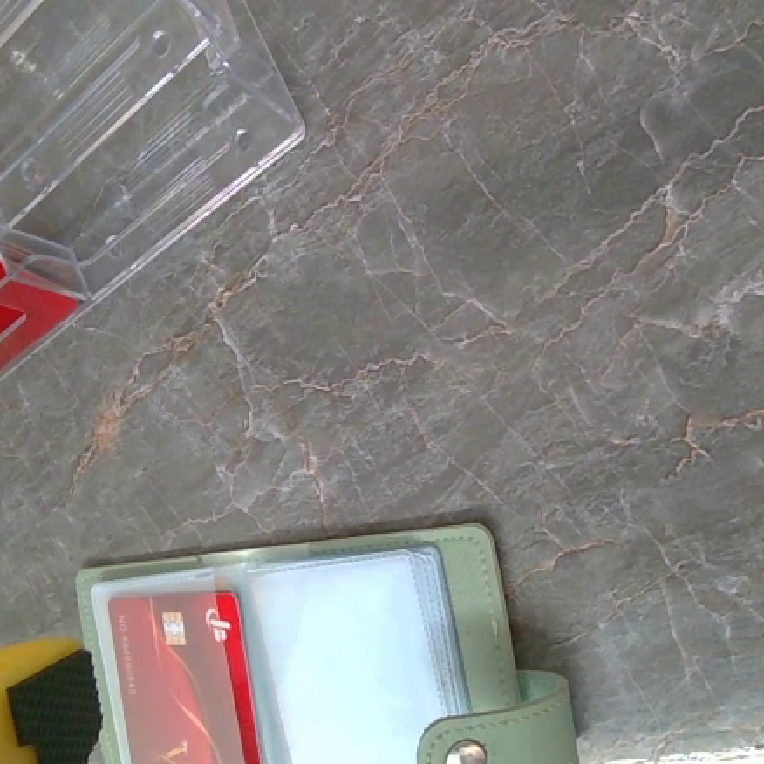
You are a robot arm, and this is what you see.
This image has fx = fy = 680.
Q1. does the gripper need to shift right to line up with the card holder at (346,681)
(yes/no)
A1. no

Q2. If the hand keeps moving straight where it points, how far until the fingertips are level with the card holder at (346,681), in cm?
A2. 7.7 centimeters

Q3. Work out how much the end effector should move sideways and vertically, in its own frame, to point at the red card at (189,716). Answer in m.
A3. 0.080 meters to the left, 0.115 meters down

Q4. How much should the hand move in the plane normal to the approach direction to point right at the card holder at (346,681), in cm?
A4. 2.5 centimeters to the left, 8.6 centimeters down

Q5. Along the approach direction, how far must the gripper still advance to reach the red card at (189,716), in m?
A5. 0.088 meters

